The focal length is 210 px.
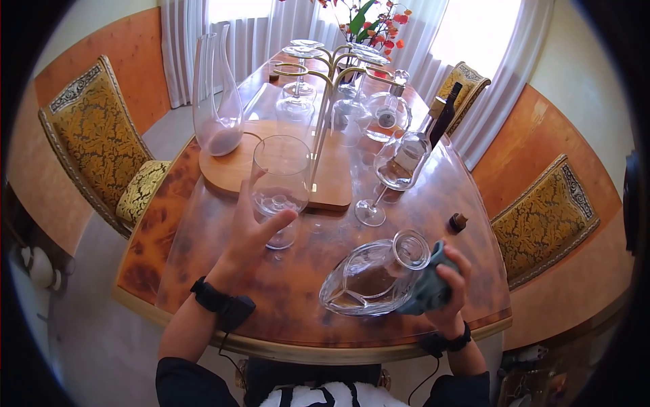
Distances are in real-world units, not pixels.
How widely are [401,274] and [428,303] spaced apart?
63mm

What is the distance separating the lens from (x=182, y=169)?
457 millimetres

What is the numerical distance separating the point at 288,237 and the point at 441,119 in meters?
0.625

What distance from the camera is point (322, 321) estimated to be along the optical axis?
1.048 ft

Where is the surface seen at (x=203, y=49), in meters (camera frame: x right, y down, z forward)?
(-1.274, -1.637, 1.503)

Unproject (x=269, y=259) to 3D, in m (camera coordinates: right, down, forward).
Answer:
(-0.101, 0.106, 0.377)

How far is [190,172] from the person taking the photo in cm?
45.6

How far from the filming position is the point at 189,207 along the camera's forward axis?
0.409 metres

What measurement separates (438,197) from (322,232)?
1.255 ft

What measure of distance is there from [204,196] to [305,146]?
289 mm

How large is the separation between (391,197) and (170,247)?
20.94 inches

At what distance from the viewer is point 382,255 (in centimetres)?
24.6

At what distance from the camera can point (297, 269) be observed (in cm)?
37.3

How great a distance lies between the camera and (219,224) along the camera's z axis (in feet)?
1.339

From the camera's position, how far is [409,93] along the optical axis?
113.6cm

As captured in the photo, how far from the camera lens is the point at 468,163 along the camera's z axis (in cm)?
200.1

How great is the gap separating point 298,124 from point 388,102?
0.285 m

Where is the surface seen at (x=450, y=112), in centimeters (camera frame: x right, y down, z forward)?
(43.0, -30.4, 55.8)
